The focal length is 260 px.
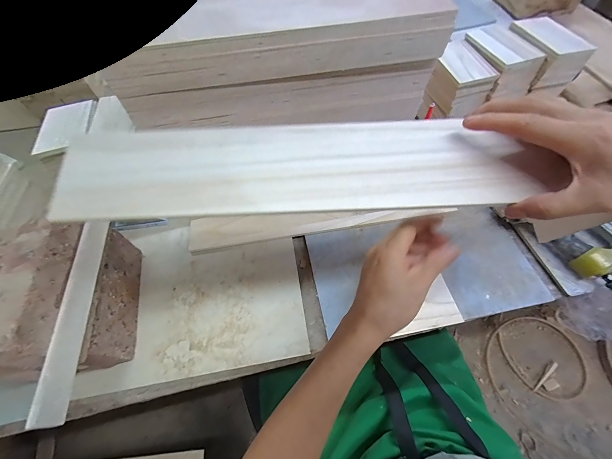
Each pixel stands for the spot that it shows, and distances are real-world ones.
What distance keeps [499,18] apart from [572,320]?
1184mm

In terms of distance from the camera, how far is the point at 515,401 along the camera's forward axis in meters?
0.907

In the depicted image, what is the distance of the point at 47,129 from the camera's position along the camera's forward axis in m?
0.498

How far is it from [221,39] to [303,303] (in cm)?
44.0

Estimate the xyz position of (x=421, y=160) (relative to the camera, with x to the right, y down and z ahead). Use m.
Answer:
(0.106, -0.063, 0.237)

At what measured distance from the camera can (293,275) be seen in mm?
493

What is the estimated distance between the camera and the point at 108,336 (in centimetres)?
37.4

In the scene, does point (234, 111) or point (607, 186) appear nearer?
point (607, 186)

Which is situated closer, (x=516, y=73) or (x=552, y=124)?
(x=552, y=124)

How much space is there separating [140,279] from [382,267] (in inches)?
18.09

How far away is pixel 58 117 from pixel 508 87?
939 mm

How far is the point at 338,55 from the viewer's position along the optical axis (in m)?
0.427

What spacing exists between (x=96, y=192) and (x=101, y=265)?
0.222 meters

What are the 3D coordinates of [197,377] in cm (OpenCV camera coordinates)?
(-17.1, 23.5, 41.1)

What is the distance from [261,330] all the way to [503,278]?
0.444 metres

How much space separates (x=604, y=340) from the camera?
0.968 m

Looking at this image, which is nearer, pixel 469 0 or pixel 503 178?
pixel 503 178

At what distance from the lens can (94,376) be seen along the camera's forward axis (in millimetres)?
413

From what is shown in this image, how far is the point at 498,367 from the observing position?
3.169 ft

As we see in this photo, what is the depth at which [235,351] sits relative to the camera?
16.75 inches

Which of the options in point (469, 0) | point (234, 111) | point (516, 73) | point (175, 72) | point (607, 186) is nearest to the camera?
point (607, 186)

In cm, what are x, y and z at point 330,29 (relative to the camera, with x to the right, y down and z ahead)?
(3.8, -30.4, 39.3)

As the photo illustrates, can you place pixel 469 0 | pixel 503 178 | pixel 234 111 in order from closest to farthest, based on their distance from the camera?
pixel 503 178, pixel 234 111, pixel 469 0
